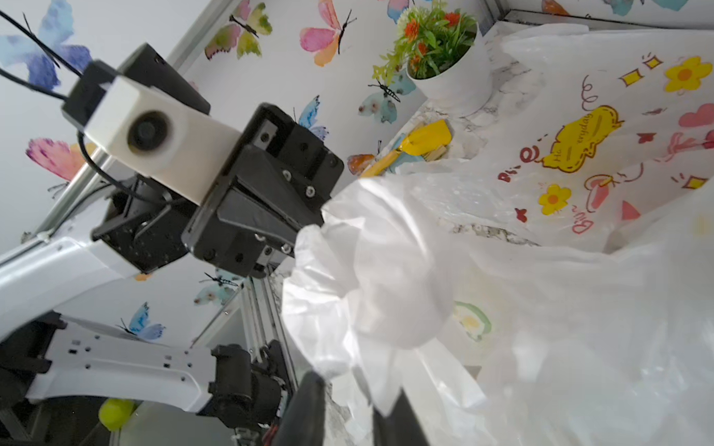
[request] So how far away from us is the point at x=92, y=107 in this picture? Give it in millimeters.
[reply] 128
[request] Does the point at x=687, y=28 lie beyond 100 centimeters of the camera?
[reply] nope
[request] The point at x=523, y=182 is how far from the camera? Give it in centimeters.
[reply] 43.3
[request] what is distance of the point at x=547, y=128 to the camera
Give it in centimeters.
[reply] 45.5
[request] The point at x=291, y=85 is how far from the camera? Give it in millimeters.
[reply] 654
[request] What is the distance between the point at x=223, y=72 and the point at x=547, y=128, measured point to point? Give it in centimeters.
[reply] 52.2
